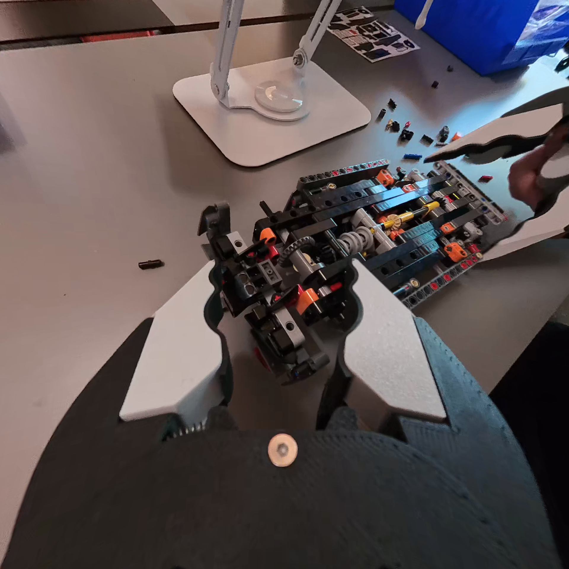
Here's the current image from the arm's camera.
<question>how far away is pixel (512, 21) from the camera in this shot
Report lengths in mm. A rough figure will do.</question>
<answer>383</answer>
<question>How far from the camera would you say the blue box seen at (480, 33) is? Report lengths in mm. A rough figure will do.</question>
<answer>422</answer>
<question>From where this photo was taken, how far away is the sticker sheet seen at (372, 33)? Report lengths in mm. A rough figure will do.</question>
<answer>451</answer>
<question>Quick one: pixel (292, 292) or the grey table seen at (92, 184), which is farther out from the camera?</question>
<answer>grey table seen at (92, 184)</answer>
<question>Which is the more faraway one, pixel (230, 553) or pixel (21, 198)?</question>
<answer>pixel (21, 198)</answer>
